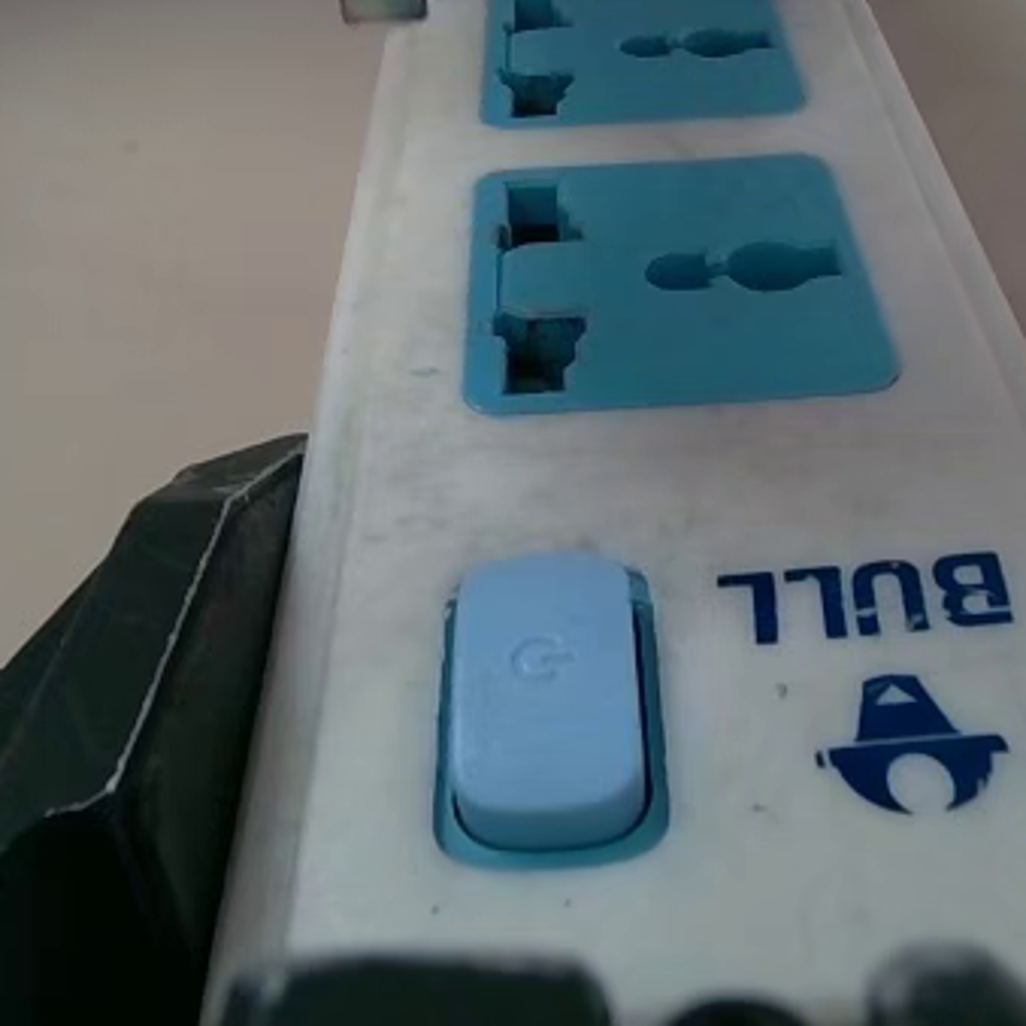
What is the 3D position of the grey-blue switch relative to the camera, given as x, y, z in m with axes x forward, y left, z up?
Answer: (0.065, 0.002, -0.021)
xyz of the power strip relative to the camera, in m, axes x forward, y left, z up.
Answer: (0.066, -0.019, -0.021)
